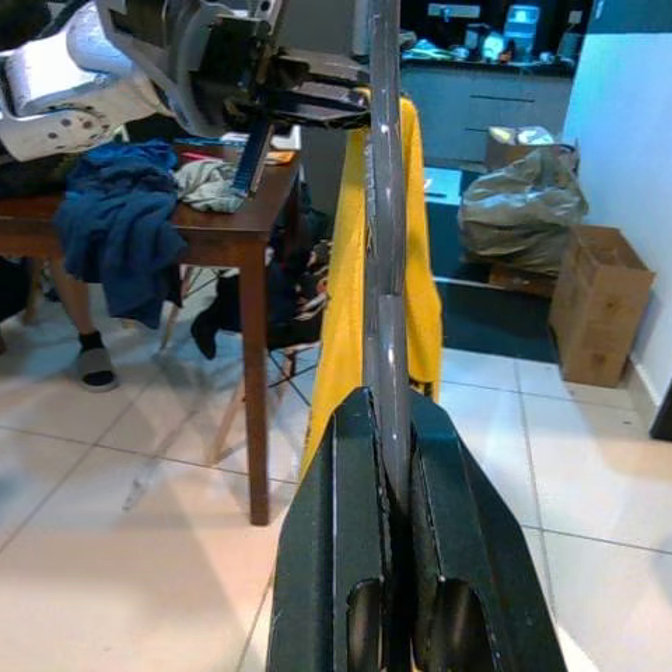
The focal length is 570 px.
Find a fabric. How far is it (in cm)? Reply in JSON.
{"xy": [121, 241], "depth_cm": 89.7}
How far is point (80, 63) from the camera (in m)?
0.31
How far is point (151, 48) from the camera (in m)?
0.26
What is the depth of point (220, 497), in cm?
126.5
